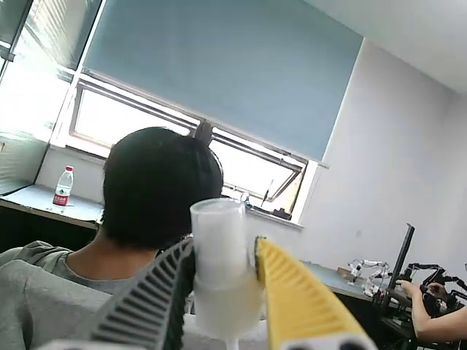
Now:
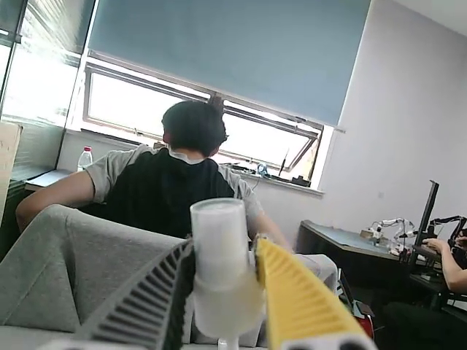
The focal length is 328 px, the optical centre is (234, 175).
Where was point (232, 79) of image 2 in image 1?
[223, 108]
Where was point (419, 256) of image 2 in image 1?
[392, 299]
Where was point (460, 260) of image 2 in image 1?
[431, 308]
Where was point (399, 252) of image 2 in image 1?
[373, 293]
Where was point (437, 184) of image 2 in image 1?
[413, 228]
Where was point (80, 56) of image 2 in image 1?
[73, 72]
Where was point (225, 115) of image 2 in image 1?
[212, 142]
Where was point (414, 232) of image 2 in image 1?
[389, 274]
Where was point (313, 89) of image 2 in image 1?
[300, 125]
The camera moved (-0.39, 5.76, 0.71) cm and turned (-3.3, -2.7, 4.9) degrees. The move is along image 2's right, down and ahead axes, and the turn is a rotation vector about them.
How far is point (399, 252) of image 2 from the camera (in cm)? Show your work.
In image 1: (373, 293)
Lens distortion: small
Without the rotation = (373, 293) rotated by (3.3, 2.7, -4.9) degrees = (398, 262)
Disparity in y = 262 - 252 = 10 px
Pixels from centre = 262 - 175 = 87 px
Depth = (focal length * move down - pixels from centre * move ahead) / disparity = (328 * 5.76 - 87 * 0.71) / 10 = (1889.28 - 61.77) / 10 = 1827.51 / 10 = 182.8 cm
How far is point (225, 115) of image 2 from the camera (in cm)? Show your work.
In image 1: (212, 142)
Lens distortion: small
Without the rotation = (212, 142) rotated by (3.3, 2.7, -4.9) degrees = (224, 124)
Disparity in y = 124 - 115 = 9 px, too small to triangulate
Depth ~ 210.2 cm
